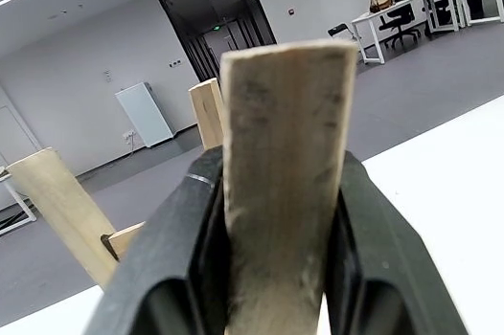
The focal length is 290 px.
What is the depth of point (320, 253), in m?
0.067
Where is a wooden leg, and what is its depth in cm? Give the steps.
Pixel: (286, 92)
Edges: (225, 192), (337, 192)
Size in pixels = 337 - 225 = 112 px
True size ≈ 2.4 cm
Depth = focal length × true size / size in pixels = 290 × 2.4 / 112 = 6.2 cm
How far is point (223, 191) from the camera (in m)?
0.067
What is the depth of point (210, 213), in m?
0.061
